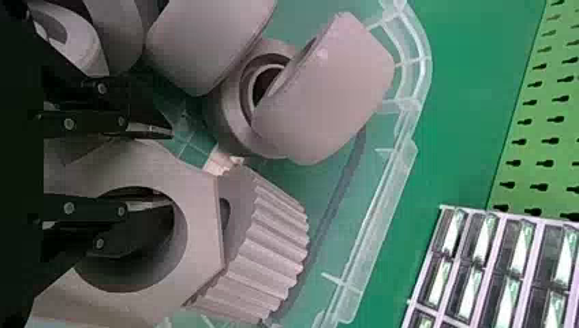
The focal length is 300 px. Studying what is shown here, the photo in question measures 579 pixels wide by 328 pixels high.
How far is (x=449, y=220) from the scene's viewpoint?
454 millimetres

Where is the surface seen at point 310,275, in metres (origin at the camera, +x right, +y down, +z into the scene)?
(0.013, 0.073, 0.199)

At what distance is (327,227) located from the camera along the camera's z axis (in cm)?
21.2

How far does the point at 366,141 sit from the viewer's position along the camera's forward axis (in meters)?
0.228

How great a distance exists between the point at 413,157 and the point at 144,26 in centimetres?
19.8

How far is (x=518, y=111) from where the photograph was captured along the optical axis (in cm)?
63.2

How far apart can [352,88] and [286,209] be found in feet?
0.296

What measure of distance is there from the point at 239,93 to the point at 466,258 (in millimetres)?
390

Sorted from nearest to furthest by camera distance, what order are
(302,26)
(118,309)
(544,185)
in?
(118,309)
(302,26)
(544,185)

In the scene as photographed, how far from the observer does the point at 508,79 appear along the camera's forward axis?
622 mm

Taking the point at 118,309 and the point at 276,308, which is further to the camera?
the point at 276,308

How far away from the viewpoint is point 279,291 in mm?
188

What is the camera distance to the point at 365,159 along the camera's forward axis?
0.218m

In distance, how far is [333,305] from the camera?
178mm

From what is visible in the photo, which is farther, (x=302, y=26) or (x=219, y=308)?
(x=302, y=26)

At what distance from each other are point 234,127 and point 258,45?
6.7cm

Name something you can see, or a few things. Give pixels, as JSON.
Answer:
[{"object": "thick gray hexagonal ring", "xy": [197, 211]}]

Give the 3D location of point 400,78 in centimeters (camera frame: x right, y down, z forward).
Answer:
(8.4, -6.7, 22.3)
